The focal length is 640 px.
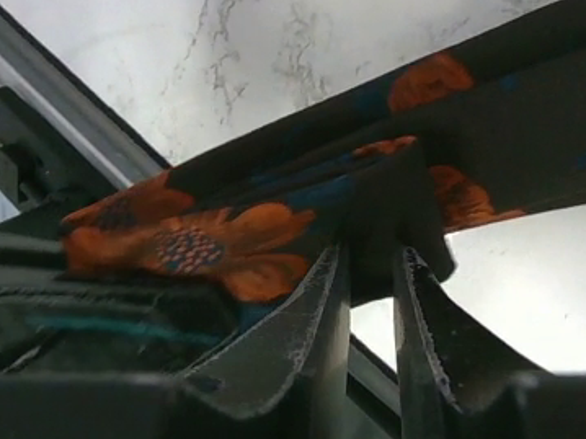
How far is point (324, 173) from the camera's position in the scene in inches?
5.88

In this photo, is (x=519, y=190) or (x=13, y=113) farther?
(x=13, y=113)

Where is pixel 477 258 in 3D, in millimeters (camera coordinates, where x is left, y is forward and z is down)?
(-57, 194, 12)

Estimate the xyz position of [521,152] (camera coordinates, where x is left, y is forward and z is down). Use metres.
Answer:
(-0.054, 0.145, -0.016)

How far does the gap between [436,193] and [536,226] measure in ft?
0.128

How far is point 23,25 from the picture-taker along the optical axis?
321mm

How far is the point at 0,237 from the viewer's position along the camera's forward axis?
16.1 cm

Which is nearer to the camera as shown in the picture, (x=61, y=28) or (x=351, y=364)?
(x=351, y=364)

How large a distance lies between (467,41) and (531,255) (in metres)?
0.068

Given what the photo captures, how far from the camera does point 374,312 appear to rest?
0.237 metres

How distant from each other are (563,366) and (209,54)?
0.534 feet

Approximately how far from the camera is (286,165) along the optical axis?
0.161 metres

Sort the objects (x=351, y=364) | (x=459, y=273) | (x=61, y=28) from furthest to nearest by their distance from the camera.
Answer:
1. (x=61, y=28)
2. (x=351, y=364)
3. (x=459, y=273)

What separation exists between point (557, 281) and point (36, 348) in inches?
5.26

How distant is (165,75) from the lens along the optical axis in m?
0.262

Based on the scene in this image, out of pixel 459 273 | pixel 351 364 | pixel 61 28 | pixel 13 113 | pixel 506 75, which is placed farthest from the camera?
pixel 13 113

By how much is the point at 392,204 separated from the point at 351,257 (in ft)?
0.049

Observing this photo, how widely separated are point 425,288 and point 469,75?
0.207 ft

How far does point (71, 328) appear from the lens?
5.56 inches

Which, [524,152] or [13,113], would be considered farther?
[13,113]

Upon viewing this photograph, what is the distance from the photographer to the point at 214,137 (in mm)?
257

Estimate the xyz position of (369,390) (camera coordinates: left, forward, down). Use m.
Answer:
(-0.031, 0.260, 0.069)

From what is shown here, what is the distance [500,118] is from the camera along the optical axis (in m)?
0.144
